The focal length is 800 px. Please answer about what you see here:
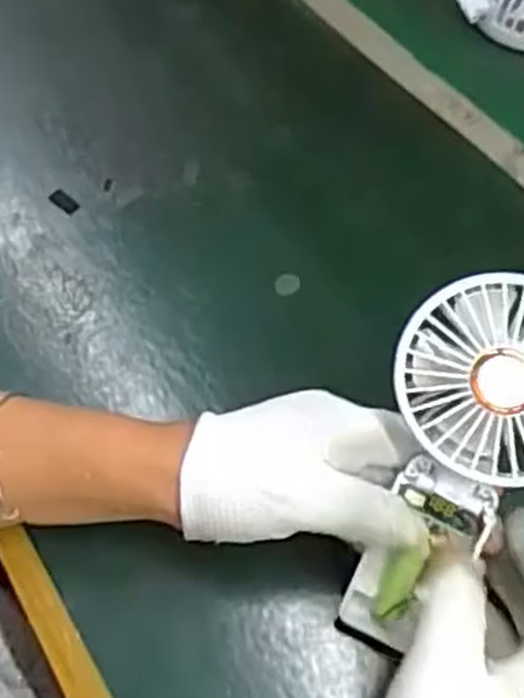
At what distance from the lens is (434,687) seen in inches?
13.64

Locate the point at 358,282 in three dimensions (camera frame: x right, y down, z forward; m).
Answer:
(0.060, -0.043, 0.511)

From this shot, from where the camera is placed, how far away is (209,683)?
0.42 m

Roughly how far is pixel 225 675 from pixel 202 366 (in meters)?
0.17

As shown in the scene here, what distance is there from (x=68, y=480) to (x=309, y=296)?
0.642 ft

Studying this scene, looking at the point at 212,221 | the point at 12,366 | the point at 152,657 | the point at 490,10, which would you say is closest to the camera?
the point at 152,657

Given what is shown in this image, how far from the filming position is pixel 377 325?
0.50m

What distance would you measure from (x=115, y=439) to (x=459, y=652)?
0.17 m

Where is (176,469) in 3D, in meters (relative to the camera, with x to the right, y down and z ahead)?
(-0.040, 0.055, 0.381)

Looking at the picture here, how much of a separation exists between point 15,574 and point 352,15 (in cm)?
49.8

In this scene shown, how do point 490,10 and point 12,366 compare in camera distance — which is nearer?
point 12,366

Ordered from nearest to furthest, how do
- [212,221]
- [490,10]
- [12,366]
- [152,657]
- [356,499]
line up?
[356,499] → [152,657] → [12,366] → [212,221] → [490,10]

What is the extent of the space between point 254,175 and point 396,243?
0.375ft

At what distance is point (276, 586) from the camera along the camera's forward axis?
430 millimetres

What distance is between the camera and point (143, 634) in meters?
0.43

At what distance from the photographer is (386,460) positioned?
39.1cm

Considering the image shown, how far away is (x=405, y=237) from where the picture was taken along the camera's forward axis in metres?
0.52

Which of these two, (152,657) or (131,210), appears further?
(131,210)

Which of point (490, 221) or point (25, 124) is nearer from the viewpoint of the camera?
point (490, 221)

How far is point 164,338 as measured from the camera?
0.50 meters

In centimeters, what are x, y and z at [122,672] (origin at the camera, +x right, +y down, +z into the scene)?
(-7.1, 16.0, 42.3)

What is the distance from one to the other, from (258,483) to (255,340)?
0.14m

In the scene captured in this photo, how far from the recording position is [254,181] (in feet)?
1.82
